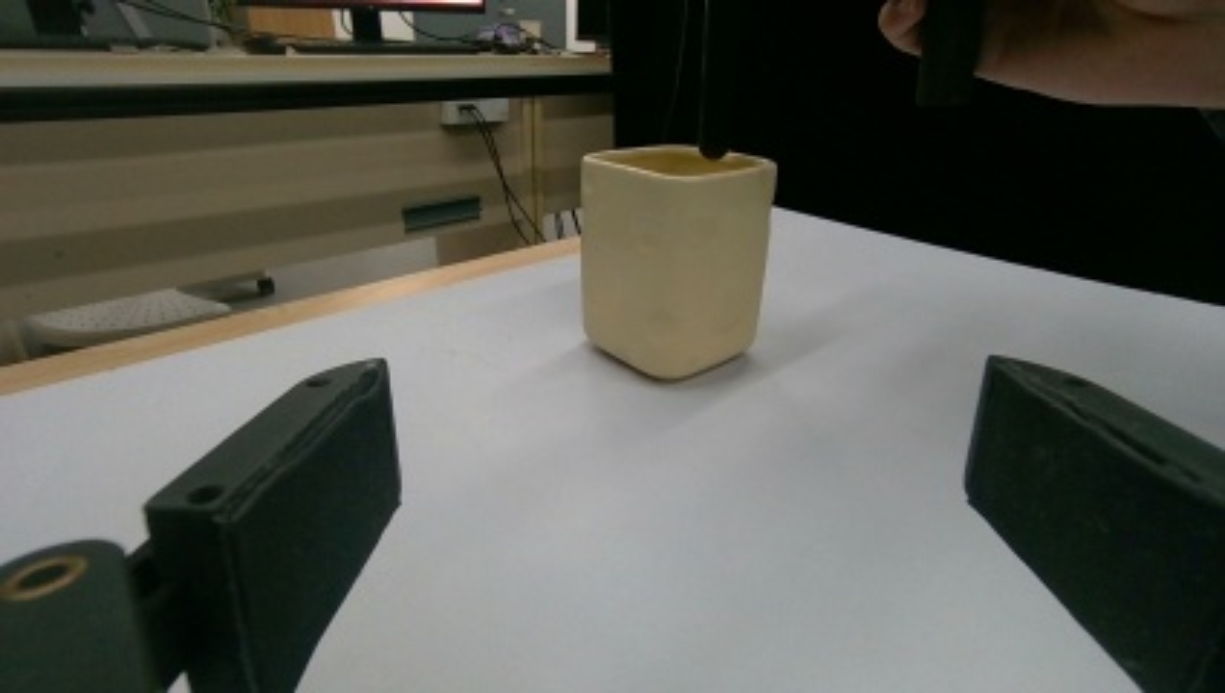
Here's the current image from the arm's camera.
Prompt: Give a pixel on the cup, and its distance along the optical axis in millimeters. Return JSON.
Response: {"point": [674, 261], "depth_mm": 299}

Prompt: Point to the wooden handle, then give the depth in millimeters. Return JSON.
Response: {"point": null, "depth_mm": null}

